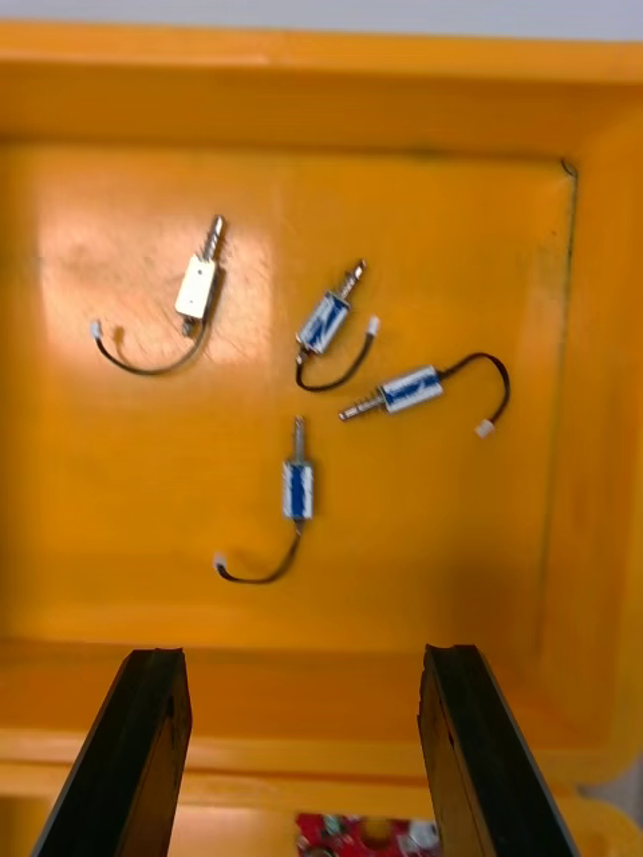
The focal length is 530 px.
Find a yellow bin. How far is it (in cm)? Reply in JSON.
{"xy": [519, 204], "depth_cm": 26.9}
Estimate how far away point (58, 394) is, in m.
0.28
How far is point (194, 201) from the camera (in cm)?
27.0
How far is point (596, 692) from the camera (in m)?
0.24
